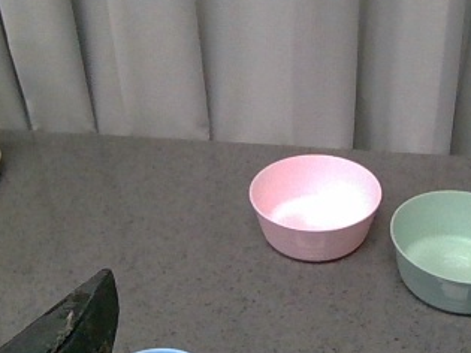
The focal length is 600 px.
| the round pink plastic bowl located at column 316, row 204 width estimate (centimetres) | 11.1 |
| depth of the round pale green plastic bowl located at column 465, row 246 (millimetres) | 530 |
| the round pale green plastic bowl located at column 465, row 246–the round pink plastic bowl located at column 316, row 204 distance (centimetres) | 14.9 |
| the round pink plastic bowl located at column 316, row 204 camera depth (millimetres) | 592 |
